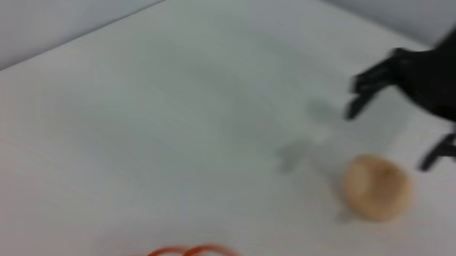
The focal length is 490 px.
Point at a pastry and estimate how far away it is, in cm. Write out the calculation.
Pixel: (376, 186)
Endpoints: (340, 180), (409, 197)
Size in the image = √((409 - 340)² + (197 - 180)²) = 71 px
Real size ≈ 6.7 cm
Depth = focal length · real size / size in the image = 490 · 6.7 / 71 = 46.2 cm
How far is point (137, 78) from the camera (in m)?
0.538
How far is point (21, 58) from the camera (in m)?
0.508
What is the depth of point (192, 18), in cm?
69.0
